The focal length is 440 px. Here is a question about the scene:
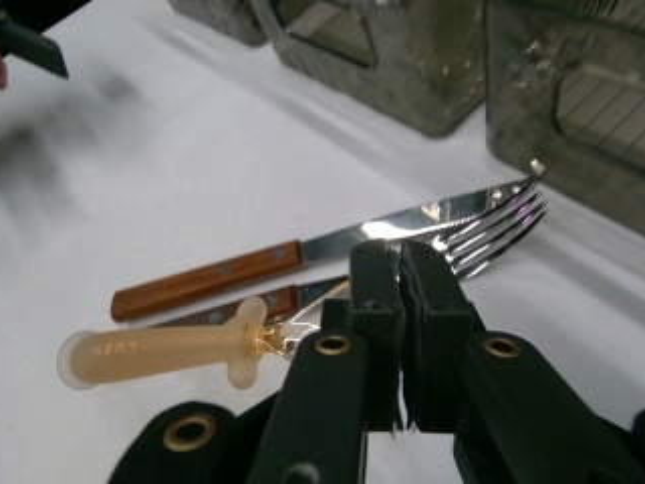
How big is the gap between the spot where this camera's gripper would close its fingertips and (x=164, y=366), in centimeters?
7.7

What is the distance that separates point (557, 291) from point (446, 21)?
0.371 feet

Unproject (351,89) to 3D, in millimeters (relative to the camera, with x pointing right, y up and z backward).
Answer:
(17, 84, -242)

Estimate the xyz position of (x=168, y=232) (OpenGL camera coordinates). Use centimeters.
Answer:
(-8.4, 0.5, -24.6)

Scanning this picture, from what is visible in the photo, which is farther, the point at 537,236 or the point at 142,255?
the point at 142,255

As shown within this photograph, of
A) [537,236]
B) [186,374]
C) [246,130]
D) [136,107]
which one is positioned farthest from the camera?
[136,107]

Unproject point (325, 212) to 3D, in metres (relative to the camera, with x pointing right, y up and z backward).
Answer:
(0.002, 0.014, -0.213)

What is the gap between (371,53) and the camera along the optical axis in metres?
0.200

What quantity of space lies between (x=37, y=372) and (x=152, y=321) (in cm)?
6.6

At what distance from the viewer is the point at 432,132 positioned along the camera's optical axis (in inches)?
8.31

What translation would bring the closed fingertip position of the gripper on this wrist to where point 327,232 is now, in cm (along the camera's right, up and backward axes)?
(-1.3, 1.1, -9.4)

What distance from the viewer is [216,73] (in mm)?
324

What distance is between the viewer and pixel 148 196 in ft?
0.890

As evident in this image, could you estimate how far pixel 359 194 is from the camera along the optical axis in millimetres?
212

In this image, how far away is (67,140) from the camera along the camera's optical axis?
13.68 inches

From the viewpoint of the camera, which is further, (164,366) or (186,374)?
(186,374)

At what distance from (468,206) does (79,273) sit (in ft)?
0.703

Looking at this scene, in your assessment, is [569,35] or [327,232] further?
[327,232]

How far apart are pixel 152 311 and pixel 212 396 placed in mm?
54

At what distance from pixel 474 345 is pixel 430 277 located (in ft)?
0.059

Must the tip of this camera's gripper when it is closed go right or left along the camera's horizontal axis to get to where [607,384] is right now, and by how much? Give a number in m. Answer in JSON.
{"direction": "right", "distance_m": 0.075}

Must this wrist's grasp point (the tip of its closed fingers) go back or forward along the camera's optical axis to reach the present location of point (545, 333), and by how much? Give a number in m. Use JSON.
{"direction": "forward", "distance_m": 0.036}

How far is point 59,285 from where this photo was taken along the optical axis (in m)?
0.256

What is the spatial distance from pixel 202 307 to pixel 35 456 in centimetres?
9.4

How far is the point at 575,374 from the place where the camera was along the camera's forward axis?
13.8 cm

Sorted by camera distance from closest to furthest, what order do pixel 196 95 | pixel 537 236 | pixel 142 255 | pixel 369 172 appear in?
pixel 537 236 < pixel 369 172 < pixel 142 255 < pixel 196 95

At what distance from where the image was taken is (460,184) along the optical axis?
0.194 metres
